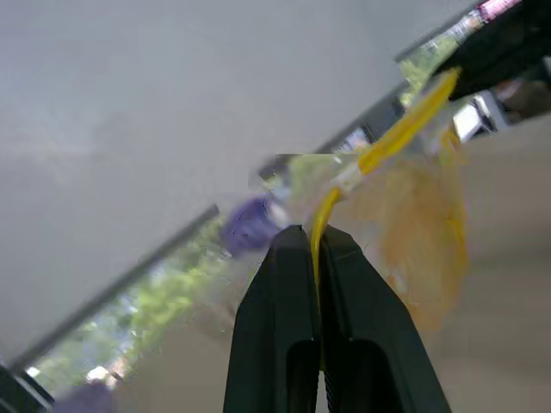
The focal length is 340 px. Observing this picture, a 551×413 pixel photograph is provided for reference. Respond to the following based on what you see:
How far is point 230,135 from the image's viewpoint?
2.640 ft

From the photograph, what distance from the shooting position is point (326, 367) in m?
0.069

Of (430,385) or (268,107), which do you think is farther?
(268,107)

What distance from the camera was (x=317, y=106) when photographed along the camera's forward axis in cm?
90.0

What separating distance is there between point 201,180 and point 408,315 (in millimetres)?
739

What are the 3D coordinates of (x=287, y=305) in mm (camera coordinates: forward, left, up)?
(64, -2, -18)

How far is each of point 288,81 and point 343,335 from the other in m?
0.869

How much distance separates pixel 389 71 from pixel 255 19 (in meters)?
0.458

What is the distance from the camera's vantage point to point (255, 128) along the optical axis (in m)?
0.827

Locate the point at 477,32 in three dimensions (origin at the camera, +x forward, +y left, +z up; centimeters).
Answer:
(18.6, -11.1, 9.7)

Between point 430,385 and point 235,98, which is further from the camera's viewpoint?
point 235,98

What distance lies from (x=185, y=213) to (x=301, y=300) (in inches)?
28.77

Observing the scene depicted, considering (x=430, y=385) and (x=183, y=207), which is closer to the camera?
(x=430, y=385)

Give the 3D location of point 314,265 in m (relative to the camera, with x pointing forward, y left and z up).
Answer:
(0.080, -0.009, -0.014)

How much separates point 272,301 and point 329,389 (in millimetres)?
23

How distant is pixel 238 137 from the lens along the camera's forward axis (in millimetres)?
811

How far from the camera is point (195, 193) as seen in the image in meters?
0.767

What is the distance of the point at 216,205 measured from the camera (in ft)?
2.576

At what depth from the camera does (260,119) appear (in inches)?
32.72

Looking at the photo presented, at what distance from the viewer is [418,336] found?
0.062 m

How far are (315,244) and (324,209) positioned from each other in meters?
0.013
